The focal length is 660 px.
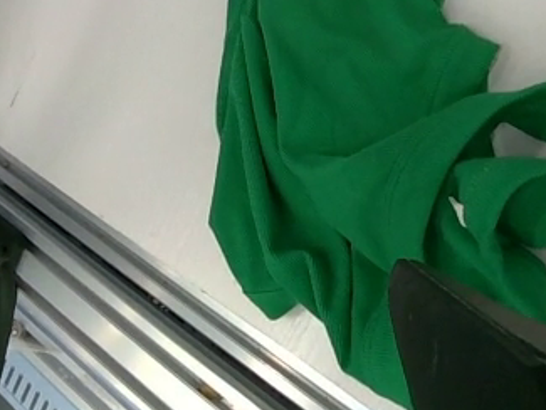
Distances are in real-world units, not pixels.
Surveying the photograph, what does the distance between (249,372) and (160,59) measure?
22.3 centimetres

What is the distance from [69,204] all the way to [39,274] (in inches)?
2.35

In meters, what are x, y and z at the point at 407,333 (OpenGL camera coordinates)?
(0.028, -0.027, -0.143)

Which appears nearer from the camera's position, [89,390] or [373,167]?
[373,167]

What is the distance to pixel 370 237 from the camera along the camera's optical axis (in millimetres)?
341

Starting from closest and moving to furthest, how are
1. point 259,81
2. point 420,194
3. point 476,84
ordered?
1. point 420,194
2. point 476,84
3. point 259,81

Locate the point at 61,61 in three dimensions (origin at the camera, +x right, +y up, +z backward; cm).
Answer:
(-16.8, 11.4, -50.6)

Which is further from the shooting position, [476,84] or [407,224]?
[476,84]

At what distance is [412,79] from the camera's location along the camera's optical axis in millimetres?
357

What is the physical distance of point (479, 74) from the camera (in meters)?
0.351

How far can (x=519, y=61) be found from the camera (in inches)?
13.87

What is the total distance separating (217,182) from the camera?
0.400 m

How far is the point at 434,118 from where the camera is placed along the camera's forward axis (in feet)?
1.058

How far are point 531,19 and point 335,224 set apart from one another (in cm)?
14.7

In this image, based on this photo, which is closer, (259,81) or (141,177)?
(259,81)

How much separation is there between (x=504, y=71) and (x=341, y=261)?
0.430ft

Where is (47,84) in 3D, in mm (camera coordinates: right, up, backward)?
(-181, 96, -511)

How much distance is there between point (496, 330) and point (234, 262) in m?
0.288

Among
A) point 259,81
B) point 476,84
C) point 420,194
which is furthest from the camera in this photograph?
point 259,81

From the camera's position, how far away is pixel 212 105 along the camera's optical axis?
43.7 centimetres

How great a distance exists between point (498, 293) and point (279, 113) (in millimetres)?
147

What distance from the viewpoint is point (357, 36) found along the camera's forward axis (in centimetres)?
36.1

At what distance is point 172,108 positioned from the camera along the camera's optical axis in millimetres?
452
